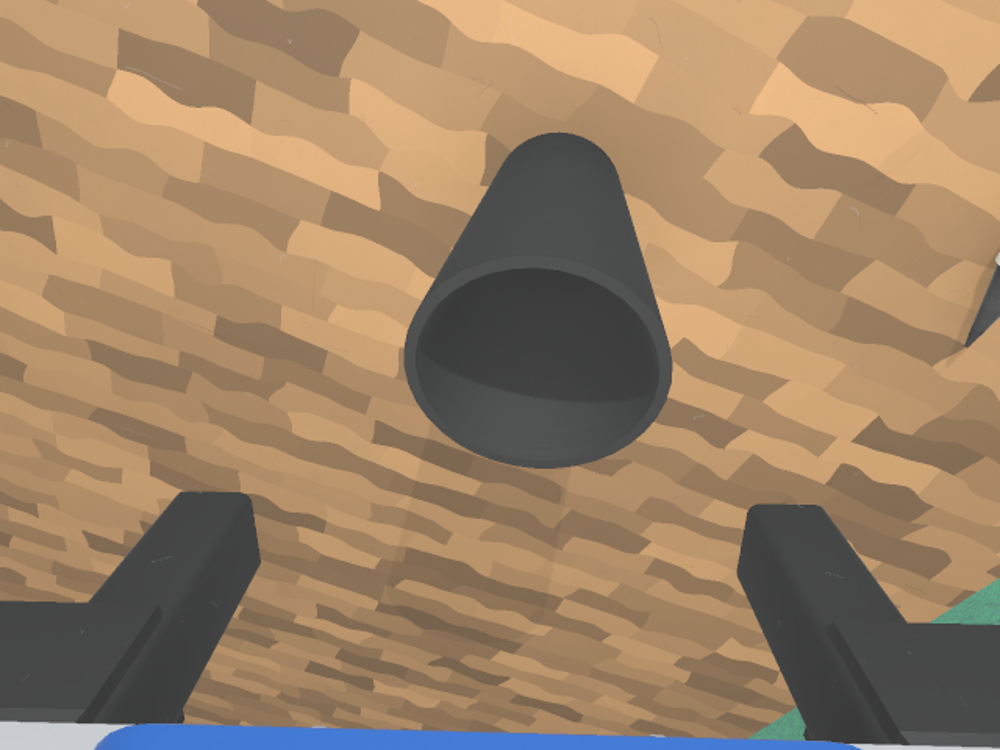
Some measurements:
To line the gripper up with the cup @ x=542, y=328, it should move 12 mm right and 2 mm up.
To line the gripper up with the spot at pixel x=878, y=8, it should move 110 mm right and 98 mm up.
In the gripper's forward direction, the gap from the tips to the cup @ x=542, y=328 measures 110 mm.
The off-center distance of the spot at pixel x=949, y=353 from the gripper centerline is 177 mm right.
The distance between the lens and the spot at pixel x=949, y=353 is 271 mm.
